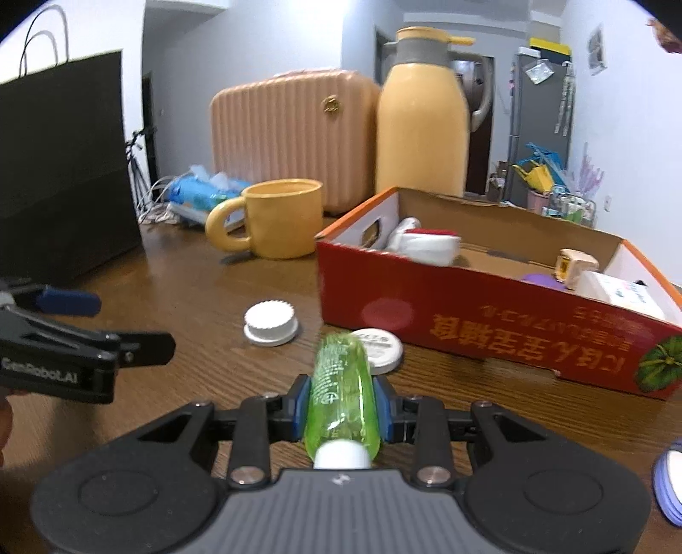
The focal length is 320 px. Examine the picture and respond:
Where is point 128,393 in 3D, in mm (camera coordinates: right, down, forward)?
(-154, 62, 185)

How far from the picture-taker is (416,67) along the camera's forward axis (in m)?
0.340

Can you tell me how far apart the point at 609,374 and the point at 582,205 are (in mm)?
1844

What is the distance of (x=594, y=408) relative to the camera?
167 mm

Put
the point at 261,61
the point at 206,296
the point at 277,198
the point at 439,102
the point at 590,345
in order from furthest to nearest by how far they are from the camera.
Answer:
the point at 261,61 > the point at 439,102 > the point at 277,198 > the point at 206,296 > the point at 590,345

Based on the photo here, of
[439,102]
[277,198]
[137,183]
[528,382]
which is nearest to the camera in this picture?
[528,382]

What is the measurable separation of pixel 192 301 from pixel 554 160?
8.552 ft

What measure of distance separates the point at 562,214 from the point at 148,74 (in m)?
4.983

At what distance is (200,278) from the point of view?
1.081ft

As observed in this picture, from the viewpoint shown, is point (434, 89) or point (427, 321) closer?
point (427, 321)

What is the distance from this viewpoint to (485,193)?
398.0 centimetres

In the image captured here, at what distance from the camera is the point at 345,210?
0.485 m

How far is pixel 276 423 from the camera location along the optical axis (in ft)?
0.305

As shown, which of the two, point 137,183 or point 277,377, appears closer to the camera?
point 277,377

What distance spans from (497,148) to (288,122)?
4.267 meters

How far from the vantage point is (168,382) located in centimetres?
19.7

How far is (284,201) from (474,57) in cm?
35.1

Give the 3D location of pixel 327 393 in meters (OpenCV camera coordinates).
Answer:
(-0.006, 0.034, 0.123)

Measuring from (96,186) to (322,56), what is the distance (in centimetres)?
270.1

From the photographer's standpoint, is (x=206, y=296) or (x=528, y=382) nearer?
(x=528, y=382)

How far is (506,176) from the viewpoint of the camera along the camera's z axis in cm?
258.6

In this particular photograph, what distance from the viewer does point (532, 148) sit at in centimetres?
205.8

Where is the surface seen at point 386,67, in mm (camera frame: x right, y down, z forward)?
(551, -3024, 3129)
